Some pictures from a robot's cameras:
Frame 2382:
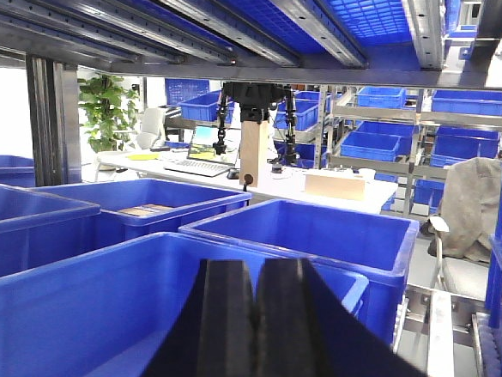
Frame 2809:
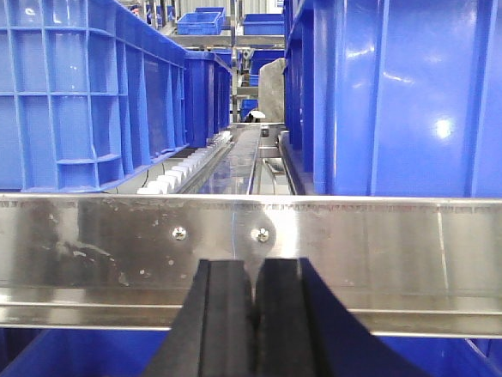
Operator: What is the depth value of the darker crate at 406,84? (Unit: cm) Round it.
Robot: 28 centimeters
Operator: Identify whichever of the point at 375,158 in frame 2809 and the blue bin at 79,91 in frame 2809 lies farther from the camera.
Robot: The blue bin at 79,91 in frame 2809
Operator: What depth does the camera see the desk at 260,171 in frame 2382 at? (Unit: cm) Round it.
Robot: 183 centimeters
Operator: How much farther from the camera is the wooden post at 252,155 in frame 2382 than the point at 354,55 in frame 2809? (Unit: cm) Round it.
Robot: 151 centimeters
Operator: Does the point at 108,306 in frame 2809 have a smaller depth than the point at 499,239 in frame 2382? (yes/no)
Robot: Yes
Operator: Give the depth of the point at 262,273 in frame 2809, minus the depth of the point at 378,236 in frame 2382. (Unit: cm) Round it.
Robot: -83 centimeters
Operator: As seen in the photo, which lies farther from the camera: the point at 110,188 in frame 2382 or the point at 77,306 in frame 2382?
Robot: The point at 110,188 in frame 2382
